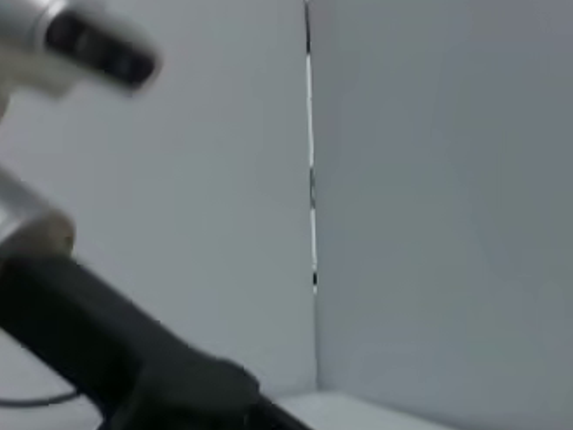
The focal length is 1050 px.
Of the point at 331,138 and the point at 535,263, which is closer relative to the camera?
the point at 535,263

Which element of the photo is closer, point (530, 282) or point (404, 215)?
point (530, 282)

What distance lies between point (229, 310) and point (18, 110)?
0.872ft

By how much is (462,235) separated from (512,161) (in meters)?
0.086

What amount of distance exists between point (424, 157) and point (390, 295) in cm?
13.4

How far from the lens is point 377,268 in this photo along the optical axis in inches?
38.12

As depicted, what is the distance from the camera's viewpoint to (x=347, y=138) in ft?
3.262

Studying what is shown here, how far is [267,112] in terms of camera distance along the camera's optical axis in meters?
1.018

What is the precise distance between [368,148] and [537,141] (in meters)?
0.211

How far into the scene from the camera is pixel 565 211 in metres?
0.774

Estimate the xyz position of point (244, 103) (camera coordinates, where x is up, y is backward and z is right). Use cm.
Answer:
(10.6, -100.6, -3.9)

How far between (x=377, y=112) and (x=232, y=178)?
15.4 centimetres

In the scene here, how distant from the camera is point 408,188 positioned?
92.5 cm

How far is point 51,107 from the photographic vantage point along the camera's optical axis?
0.920 m

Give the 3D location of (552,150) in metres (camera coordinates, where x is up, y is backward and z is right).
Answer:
(0.049, -0.781, 0.200)

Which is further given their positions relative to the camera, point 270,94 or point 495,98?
point 270,94

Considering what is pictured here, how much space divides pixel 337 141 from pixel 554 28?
287 mm

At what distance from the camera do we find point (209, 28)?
0.984 m

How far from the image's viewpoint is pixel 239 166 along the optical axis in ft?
3.306

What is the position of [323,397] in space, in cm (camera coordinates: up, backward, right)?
(-17.7, -101.6, 3.5)

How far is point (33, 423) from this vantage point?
3.040 ft
